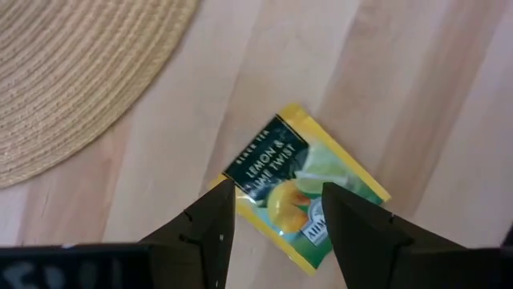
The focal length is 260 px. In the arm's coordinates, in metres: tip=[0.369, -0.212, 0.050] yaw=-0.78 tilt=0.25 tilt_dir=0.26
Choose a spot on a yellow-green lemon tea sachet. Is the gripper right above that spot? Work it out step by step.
Yellow-green lemon tea sachet: pixel (309, 181)
Where the gripper would land: (269, 174)
Offset right in the picture ≈ 0.022 m
Offset up in the picture ≈ -0.004 m
Picture right, in the arm's axes = (cos(yaw), sin(yaw)) = (cos(-0.78), sin(-0.78)) = (0.711, -0.703)
Picture up, in the arm's axes = (-sin(yaw), cos(yaw)) = (0.703, 0.711)
Move = offset right * picture right + offset up * picture up = 0.022 * (0.711, -0.703) + (-0.004) * (0.703, 0.711) = (0.013, -0.018) m
Goal = tip + move = (0.369, -0.212) + (0.013, -0.018) = (0.382, -0.230) m
Length of the move = sqrt(0.013^2 + (-0.018)^2) = 0.022 m
Lined up (within 0.02 m)? 0.022 >= 0.02, so no
